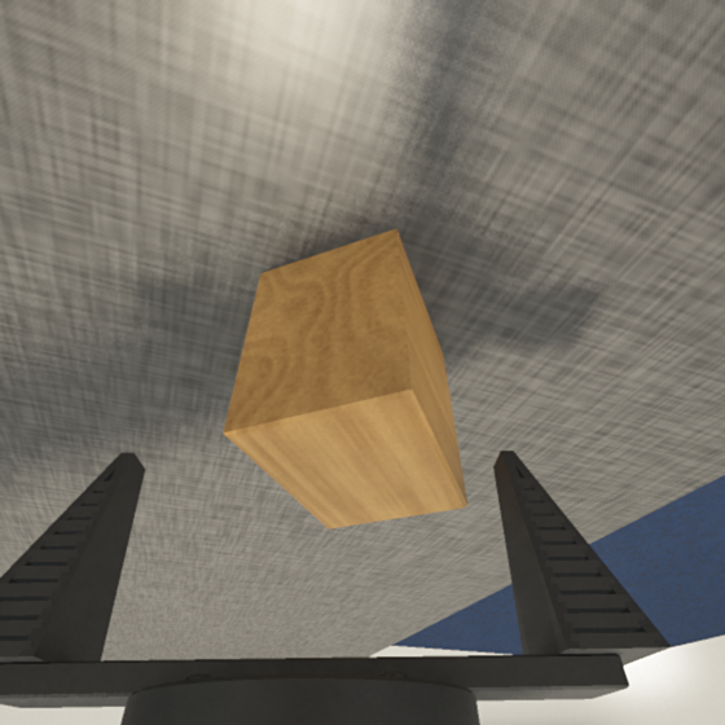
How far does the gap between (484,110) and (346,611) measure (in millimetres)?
480

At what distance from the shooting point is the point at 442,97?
0.11m

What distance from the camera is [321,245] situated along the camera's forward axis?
0.14 metres

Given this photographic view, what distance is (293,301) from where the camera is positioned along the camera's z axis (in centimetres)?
13.4

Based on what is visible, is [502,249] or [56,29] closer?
[56,29]

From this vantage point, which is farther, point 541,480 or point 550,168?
point 541,480

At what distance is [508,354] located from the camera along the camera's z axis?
0.18 metres

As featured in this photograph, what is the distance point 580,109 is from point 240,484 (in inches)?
9.30

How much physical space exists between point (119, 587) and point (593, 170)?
0.47 meters

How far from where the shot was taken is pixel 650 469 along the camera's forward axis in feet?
0.83

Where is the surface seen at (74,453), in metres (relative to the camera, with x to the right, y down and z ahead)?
(-0.149, 0.047, 0.238)

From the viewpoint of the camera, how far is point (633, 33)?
0.10 metres

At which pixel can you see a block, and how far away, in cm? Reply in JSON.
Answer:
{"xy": [348, 389], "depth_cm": 10.4}

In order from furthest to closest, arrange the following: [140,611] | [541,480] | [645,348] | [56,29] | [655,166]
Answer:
[140,611] > [541,480] > [645,348] > [655,166] > [56,29]

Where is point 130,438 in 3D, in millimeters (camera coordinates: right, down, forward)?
(-115, 37, 227)

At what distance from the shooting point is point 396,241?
13.5cm

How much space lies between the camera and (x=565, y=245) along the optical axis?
0.475 ft

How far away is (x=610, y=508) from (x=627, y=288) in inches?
7.36
